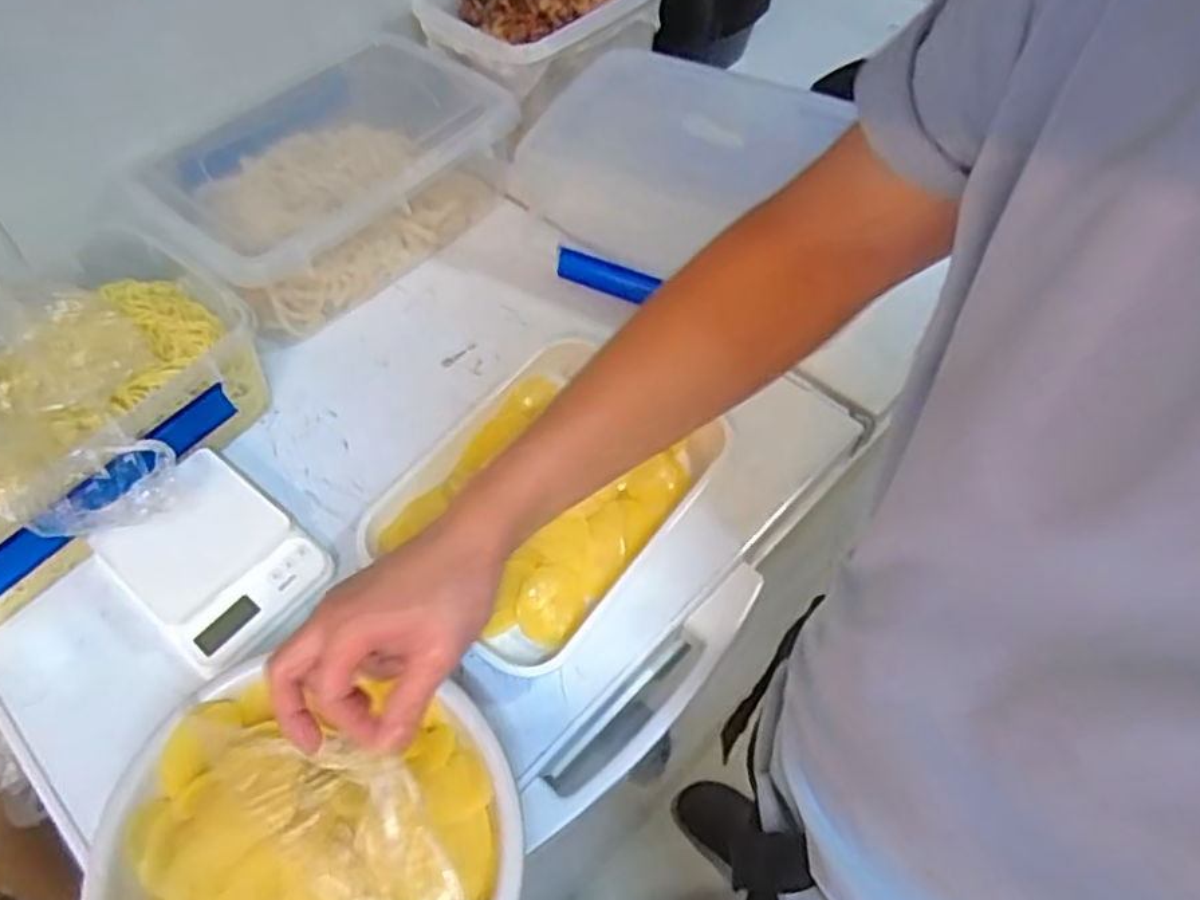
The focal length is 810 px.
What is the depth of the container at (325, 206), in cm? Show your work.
Edges: (192, 263), (501, 87)
True size: about 37.2 cm
Apparent size = sqrt((501 - 192)^2 + (263 - 87)^2) = 356 px
Depth = focal length * true size / apparent size = 810 * 37.2 / 356 = 84.6 cm
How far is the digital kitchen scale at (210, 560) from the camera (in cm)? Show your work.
Edges: (175, 467), (297, 605)
True size: about 14.9 cm
Apparent size = sqrt((297 - 175)^2 + (605 - 467)^2) = 184 px
Depth = focal length * true size / apparent size = 810 * 14.9 / 184 = 65.6 cm
